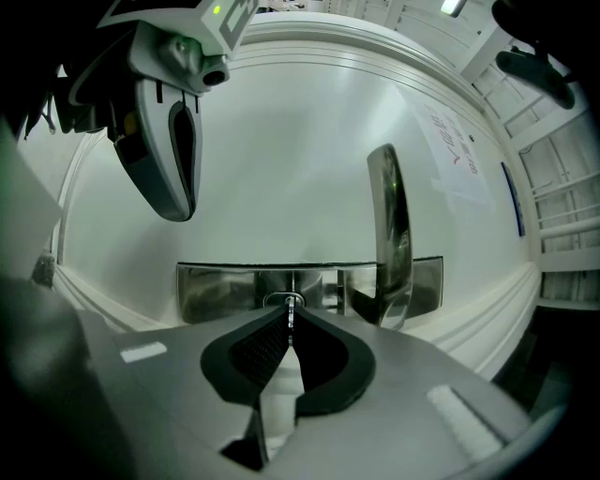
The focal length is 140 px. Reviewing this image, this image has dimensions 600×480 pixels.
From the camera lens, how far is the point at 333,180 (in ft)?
0.52

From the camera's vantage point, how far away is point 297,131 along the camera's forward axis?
163 mm

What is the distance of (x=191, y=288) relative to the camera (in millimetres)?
127

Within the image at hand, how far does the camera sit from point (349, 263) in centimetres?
14.8

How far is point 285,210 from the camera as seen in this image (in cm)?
15.2

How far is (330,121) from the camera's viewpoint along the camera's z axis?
167mm

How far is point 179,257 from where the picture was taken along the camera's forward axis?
0.14m

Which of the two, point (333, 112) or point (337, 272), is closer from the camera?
point (337, 272)

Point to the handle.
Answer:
(392, 233)

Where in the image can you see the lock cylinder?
(284, 300)

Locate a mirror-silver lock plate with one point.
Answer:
(225, 286)

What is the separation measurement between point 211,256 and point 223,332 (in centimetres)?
10.3

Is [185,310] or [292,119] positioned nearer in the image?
[185,310]

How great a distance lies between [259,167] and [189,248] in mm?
128

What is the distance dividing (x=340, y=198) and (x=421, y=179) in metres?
0.14

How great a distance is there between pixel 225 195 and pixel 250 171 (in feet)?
0.14

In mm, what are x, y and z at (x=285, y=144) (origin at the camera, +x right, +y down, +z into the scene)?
(-18, -118, 161)

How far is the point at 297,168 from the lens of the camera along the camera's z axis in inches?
6.21

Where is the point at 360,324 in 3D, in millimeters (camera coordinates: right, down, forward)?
(39, 55, 77)
